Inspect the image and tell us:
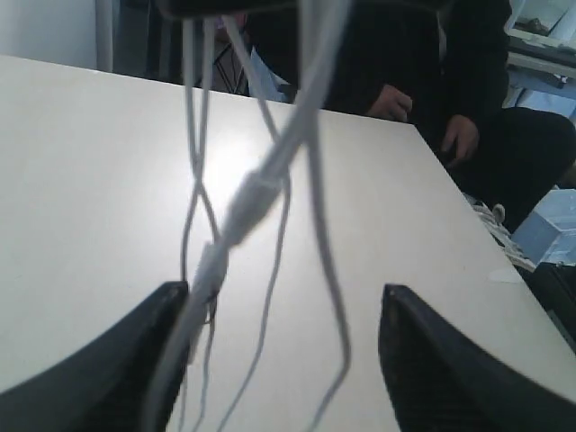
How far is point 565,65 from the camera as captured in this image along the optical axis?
6.610 ft

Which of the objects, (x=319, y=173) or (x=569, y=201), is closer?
(x=319, y=173)

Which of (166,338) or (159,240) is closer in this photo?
(166,338)

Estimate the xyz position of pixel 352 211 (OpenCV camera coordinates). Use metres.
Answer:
(0.078, 0.019, 0.521)

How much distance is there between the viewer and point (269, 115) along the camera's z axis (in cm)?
66.8

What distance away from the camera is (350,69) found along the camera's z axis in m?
0.89

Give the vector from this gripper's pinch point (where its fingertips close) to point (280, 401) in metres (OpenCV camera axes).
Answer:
(-0.006, 0.108, 0.184)

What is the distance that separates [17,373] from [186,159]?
1.008 feet

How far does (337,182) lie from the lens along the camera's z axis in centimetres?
57.2

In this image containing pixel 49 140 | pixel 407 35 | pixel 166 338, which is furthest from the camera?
pixel 407 35

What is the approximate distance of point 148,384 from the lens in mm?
84

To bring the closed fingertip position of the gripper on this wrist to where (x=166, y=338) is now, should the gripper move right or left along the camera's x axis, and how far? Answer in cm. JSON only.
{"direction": "left", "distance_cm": 2.7}

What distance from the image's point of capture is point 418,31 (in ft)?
2.85

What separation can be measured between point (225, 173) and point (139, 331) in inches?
17.92

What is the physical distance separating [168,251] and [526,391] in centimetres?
36.3

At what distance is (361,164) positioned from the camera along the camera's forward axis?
0.63 metres

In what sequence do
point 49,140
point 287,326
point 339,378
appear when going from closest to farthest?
point 339,378 < point 287,326 < point 49,140

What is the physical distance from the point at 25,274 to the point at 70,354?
8.8 cm

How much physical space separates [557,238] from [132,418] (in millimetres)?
1531

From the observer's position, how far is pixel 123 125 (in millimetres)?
585

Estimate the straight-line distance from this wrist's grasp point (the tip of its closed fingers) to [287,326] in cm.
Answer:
25.0

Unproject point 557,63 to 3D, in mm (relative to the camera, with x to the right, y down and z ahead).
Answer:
(1213, -593, 2002)

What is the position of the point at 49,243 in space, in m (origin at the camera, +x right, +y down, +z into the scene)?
(-0.203, 0.041, 0.385)

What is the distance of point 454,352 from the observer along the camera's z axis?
0.08m

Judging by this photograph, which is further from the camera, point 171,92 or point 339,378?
point 171,92

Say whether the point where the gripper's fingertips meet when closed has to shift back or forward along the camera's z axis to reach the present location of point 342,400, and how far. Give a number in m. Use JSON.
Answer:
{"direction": "forward", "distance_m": 0.194}

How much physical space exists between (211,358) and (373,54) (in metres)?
0.72
